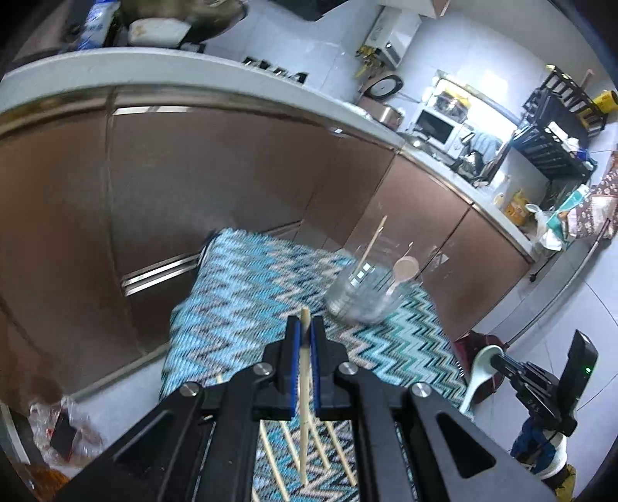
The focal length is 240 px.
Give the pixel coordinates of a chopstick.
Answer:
(304, 394)

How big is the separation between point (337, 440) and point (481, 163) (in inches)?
61.94

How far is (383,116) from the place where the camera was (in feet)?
4.064

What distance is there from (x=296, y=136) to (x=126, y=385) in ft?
2.819

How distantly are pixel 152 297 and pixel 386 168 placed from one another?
111.6cm

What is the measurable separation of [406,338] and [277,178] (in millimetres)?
466

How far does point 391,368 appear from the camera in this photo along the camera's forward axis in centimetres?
39.3

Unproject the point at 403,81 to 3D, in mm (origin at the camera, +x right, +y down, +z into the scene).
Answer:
(707, -1301, 1254)

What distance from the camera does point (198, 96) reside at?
246mm

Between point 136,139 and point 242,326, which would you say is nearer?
point 136,139

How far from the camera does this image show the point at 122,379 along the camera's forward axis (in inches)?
19.92

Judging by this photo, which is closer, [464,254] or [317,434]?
[317,434]

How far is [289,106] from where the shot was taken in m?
0.385

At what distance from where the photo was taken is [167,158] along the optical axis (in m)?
0.282

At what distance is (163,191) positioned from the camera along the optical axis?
0.316 meters

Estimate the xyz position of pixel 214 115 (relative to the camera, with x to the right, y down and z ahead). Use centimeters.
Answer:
(-13.9, -22.0, 29.1)

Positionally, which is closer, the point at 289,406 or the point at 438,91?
the point at 289,406

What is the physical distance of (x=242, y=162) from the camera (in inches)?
16.20
